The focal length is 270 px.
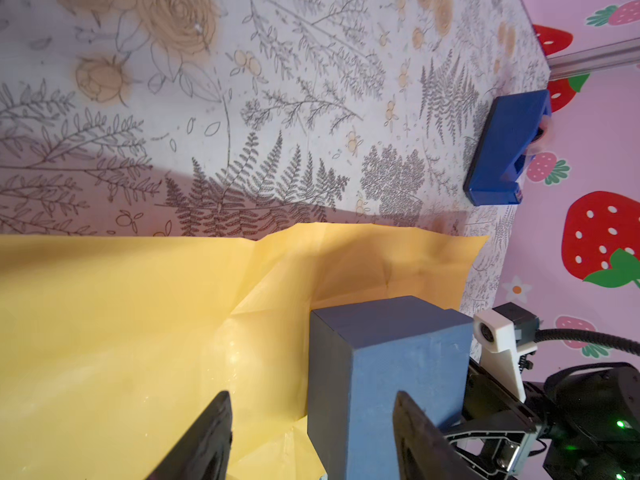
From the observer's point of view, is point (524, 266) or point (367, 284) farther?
point (524, 266)

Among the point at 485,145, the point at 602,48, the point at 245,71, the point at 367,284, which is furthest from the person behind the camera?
the point at 602,48

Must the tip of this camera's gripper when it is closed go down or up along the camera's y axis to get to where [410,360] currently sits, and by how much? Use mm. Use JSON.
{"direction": "down", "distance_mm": 32}

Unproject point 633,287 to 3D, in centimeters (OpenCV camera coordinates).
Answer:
(61.9, 8.7, 53.7)

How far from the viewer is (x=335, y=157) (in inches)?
9.24

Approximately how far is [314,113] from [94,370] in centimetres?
21.2

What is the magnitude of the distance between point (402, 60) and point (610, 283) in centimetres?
64.4

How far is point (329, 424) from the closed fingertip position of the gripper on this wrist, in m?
0.156

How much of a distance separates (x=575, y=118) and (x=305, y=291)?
2.411ft

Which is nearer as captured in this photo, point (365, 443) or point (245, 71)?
point (245, 71)

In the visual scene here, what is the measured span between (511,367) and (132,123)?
33.6cm

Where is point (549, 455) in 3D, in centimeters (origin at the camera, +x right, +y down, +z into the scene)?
(23.5, 20.6, 27.1)

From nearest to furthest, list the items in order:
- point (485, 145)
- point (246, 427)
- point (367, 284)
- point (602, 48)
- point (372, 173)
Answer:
point (246, 427) → point (372, 173) → point (367, 284) → point (485, 145) → point (602, 48)

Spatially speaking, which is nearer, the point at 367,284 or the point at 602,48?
the point at 367,284

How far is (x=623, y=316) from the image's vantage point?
21.49 inches

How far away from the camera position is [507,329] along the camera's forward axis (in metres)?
0.246

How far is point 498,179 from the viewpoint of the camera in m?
0.384

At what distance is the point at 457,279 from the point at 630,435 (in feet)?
0.837

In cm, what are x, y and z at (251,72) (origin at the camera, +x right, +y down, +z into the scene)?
(-4.4, -10.1, 17.6)

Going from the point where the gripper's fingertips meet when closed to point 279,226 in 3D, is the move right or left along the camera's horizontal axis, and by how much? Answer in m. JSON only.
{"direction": "left", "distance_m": 0.031}

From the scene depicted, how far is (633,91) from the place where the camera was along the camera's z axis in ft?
1.800

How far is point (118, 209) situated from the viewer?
14.3 cm

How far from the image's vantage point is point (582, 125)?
0.593 meters

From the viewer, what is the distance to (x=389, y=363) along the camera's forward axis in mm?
194

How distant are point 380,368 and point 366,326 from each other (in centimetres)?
3.2

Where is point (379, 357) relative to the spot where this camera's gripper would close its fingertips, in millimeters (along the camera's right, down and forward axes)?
(43, 25, 96)

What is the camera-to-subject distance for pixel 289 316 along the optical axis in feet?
0.760
